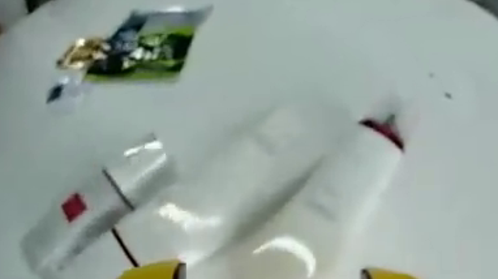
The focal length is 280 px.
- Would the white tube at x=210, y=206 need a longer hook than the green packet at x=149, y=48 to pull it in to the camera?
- No
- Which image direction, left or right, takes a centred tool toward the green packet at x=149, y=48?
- Left
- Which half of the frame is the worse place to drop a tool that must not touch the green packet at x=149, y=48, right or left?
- Left
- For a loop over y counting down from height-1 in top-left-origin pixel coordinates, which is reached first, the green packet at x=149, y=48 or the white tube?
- The white tube
